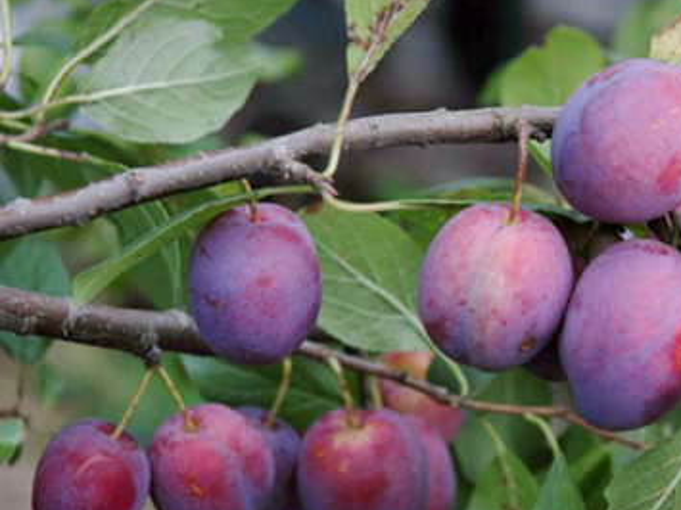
(1) Which one is closer to the lens, the red-blushed plum at (637, 334) or the green leaf at (169, 81), in this image?
Solution: red-blushed plum
(2) Judging by the image, how wide do you think the green leaf at (169, 81) is, in inches?
Solution: 1.6
(3) Can you tell how far the fruit stem at (520, 165) is from the camera, in inches?
Solution: 16.0
(4) How long is the fruit stem at (520, 165), measured along its longest visible side, in inches?
Solution: 0.9
